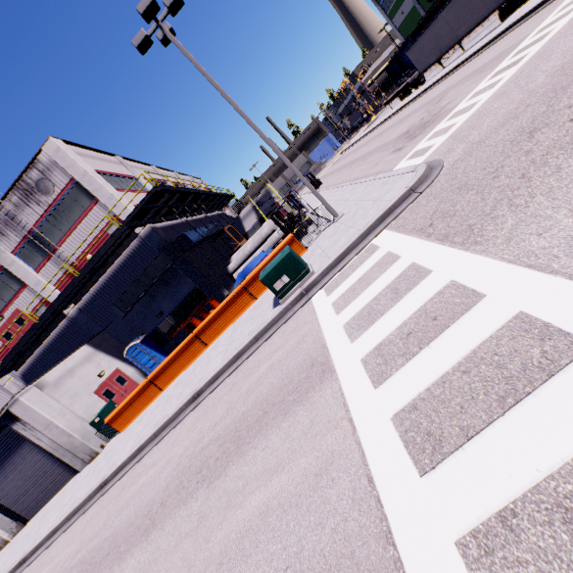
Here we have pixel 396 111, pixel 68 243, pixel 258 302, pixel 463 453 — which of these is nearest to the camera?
pixel 463 453

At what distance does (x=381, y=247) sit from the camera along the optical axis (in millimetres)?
7936

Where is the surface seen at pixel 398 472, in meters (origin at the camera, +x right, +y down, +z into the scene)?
(1.11, 1.85, 3.10)

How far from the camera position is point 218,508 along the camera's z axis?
5021 millimetres

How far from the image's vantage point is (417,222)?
730cm

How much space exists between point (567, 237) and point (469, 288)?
1.17 m

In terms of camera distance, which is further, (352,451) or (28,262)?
(28,262)

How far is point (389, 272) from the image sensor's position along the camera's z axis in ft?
21.4

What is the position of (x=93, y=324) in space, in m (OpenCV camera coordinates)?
(-13.86, 2.75, 22.77)

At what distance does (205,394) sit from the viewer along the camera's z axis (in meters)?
10.2

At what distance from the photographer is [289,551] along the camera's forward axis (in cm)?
341

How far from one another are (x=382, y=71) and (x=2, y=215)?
83487 millimetres

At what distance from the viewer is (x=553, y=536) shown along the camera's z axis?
1.97m

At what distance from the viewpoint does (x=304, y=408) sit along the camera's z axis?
17.2 ft

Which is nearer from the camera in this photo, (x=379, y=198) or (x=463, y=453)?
(x=463, y=453)

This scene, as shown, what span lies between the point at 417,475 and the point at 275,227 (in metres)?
25.2

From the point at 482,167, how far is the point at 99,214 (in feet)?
72.2

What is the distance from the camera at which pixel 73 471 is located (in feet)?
55.9

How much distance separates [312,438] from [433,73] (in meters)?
45.0

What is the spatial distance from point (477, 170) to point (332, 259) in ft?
13.8

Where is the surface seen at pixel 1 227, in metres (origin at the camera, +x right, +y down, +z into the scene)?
(-18.86, -3.89, 21.03)

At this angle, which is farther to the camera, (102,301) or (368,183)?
(102,301)

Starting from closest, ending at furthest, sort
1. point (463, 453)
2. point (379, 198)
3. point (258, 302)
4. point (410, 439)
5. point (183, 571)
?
point (463, 453) → point (410, 439) → point (183, 571) → point (379, 198) → point (258, 302)
